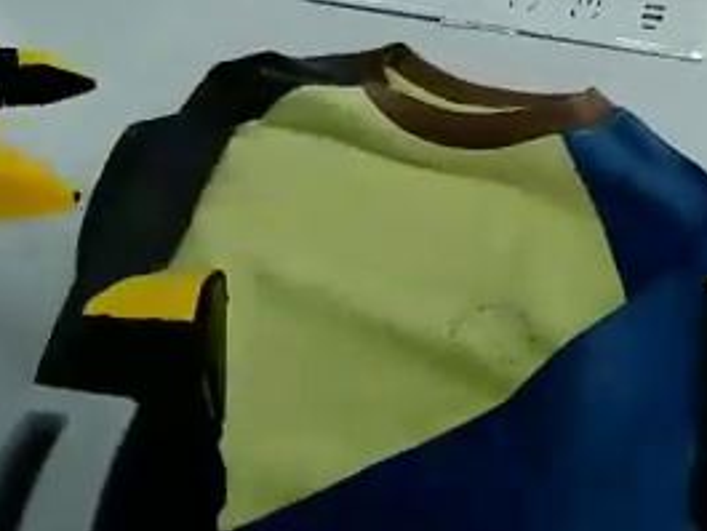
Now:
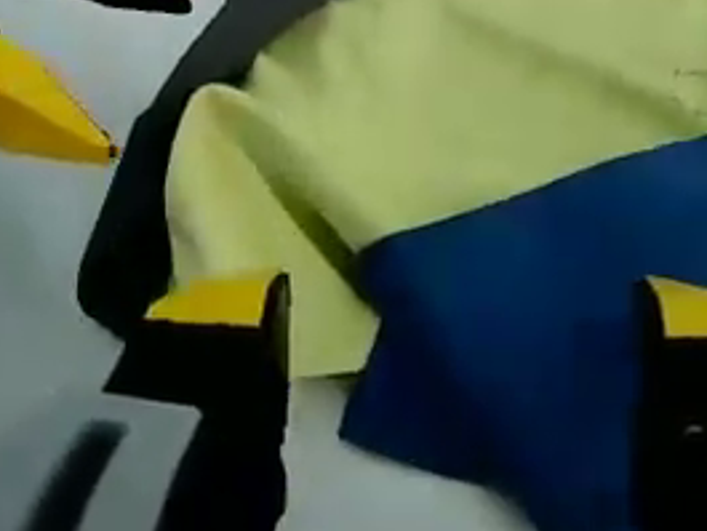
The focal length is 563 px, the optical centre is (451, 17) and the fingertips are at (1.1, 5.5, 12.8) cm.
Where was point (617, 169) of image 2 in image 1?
[412, 458]
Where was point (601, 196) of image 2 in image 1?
[401, 486]
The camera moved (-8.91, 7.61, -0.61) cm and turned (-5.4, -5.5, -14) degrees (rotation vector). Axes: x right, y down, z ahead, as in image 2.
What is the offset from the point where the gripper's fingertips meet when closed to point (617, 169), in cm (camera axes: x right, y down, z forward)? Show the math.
In image 1: (412, 458)
Lens distortion: too large to triangulate
Depth by eye ≈ 15.3 cm
Right of the camera ≈ 4.8 cm
Down from the camera ≈ 4.4 cm
Offset = (right, down, depth) - fingertips = (4.8, 4.4, 15.3) - (1.1, 5.5, 12.8) = (3.7, -1.1, 2.5) cm
Would closing now pinch that exact spot? no
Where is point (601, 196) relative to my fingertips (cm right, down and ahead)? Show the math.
In image 1: (401, 486)
Lens distortion: too large to triangulate
Depth by eye ≈ 14.7 cm
Right of the camera ≈ 4.2 cm
Down from the camera ≈ 5.0 cm
Offset = (right, down, depth) - fingertips = (4.2, 5.0, 14.7) - (1.1, 5.5, 12.8) = (3.1, -0.5, 1.9) cm
Would closing now pinch that exact spot? no
